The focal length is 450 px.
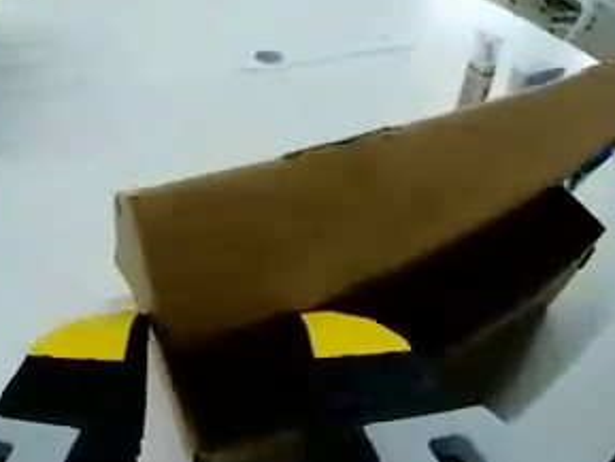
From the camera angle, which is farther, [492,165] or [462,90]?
[462,90]

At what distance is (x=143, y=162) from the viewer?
0.396 m

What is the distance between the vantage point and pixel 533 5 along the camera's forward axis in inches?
145.46

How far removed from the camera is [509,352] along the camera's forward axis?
1.014ft

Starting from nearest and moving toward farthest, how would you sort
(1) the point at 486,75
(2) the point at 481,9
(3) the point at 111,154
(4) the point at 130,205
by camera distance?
(4) the point at 130,205 < (3) the point at 111,154 < (1) the point at 486,75 < (2) the point at 481,9

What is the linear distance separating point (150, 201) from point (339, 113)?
16.63 inches

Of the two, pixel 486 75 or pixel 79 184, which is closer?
pixel 79 184

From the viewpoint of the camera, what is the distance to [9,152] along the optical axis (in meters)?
0.374

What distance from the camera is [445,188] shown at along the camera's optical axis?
13.0 cm

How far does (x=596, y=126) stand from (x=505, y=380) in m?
0.190

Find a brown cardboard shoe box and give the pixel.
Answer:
(239,426)

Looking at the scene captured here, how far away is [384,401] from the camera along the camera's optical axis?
0.259 feet

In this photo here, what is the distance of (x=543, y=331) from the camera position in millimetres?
325

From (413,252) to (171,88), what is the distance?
0.450 meters

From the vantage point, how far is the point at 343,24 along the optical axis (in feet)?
2.300

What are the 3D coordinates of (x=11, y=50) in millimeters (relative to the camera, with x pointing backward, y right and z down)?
(-518, -433, -249)

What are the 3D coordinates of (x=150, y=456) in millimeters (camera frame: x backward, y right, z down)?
(-228, -81, 136)
